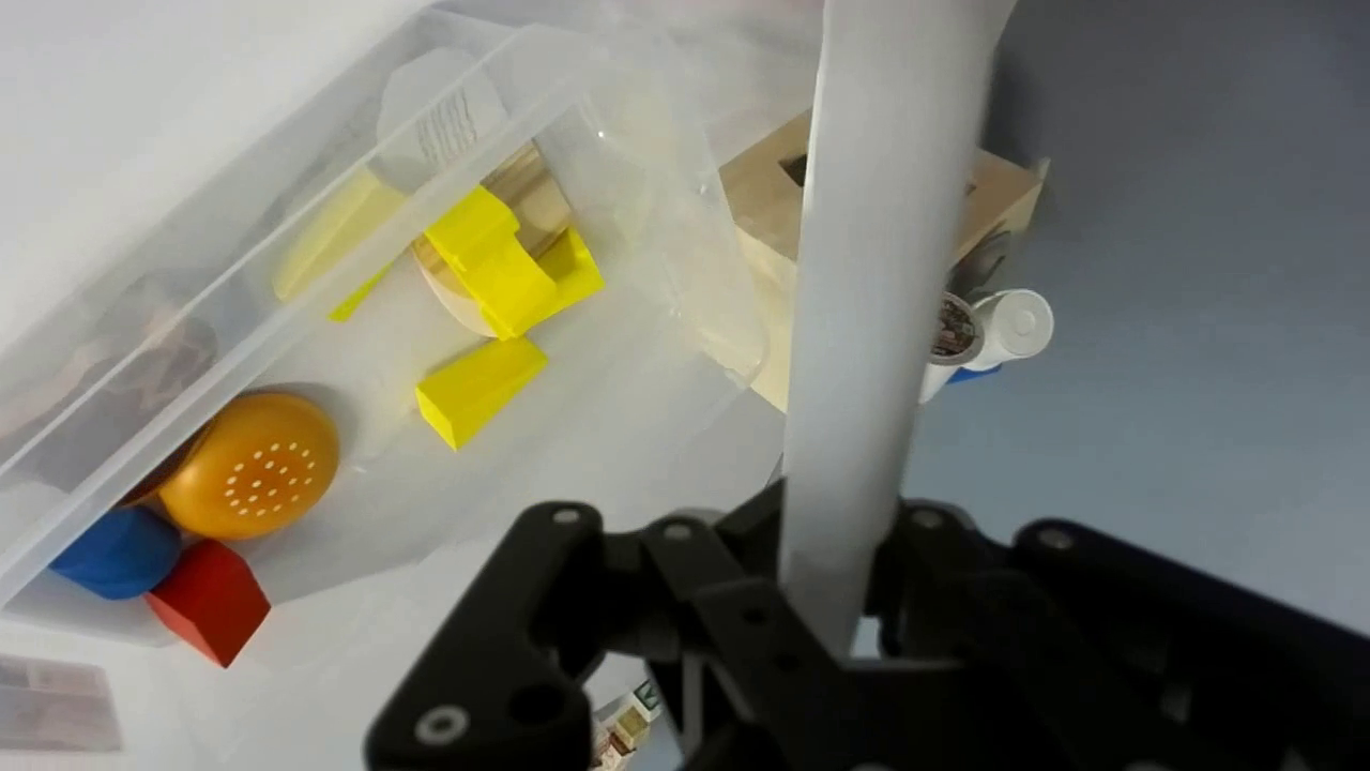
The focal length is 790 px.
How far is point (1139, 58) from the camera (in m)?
0.583
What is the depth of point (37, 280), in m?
0.253
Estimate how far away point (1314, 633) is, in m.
0.099
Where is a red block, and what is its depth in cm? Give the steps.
Pixel: (211, 606)
Edges: (175, 566), (251, 634)
Size in the image = √((251 − 175)² + (634 − 566)²) = 102 px
True size ≈ 4.5 cm
Depth = focal length × true size / size in the image = 790 × 4.5 / 102 = 34.9 cm
